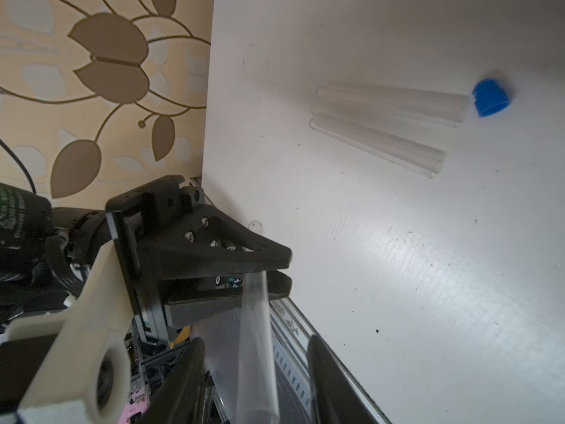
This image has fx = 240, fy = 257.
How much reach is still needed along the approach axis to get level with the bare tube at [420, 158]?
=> The bare tube at [420, 158]: 14.4 cm.
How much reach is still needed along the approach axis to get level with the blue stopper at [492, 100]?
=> The blue stopper at [492, 100]: 11.6 cm.
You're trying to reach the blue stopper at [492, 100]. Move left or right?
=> Right.
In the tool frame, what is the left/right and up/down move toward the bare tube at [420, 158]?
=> Shift 14.2 cm to the right and 3.5 cm up.
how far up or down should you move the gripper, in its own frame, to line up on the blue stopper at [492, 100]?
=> Move the gripper 7.8 cm up.
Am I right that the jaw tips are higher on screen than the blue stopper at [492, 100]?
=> No.
